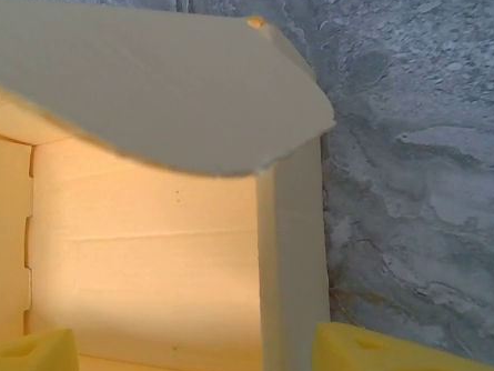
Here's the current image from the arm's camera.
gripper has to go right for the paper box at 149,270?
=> Nope
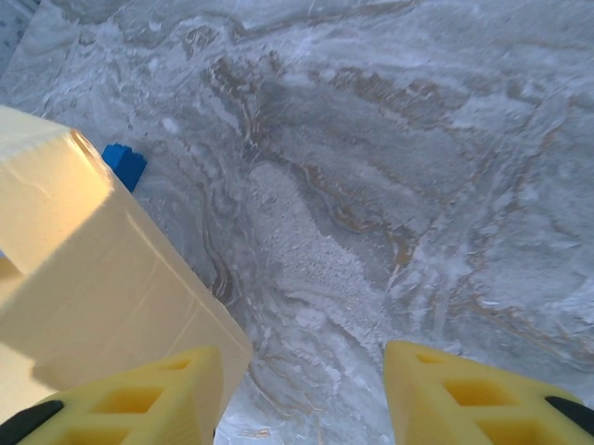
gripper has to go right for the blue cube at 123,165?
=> Nope
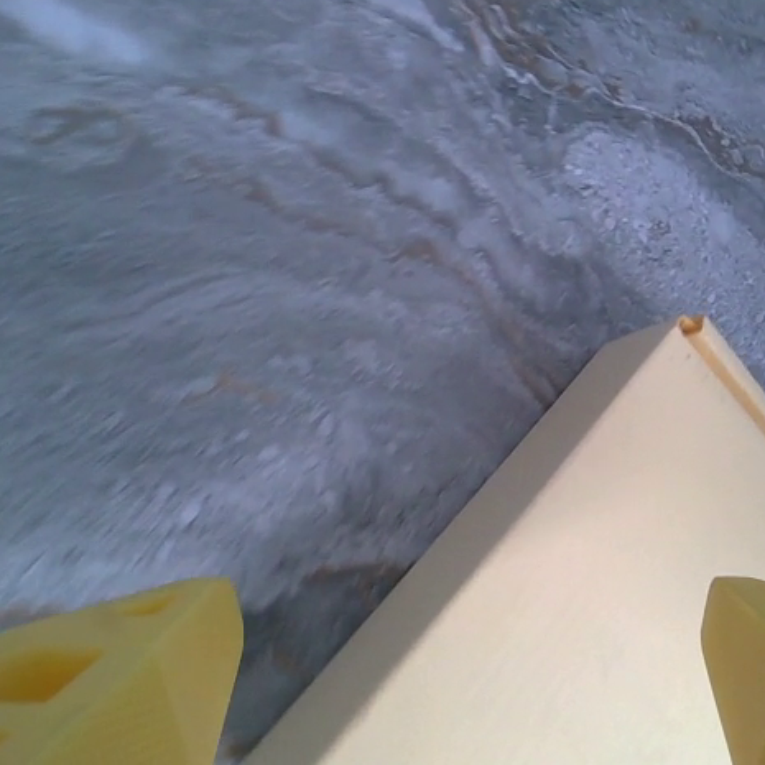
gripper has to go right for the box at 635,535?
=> Yep
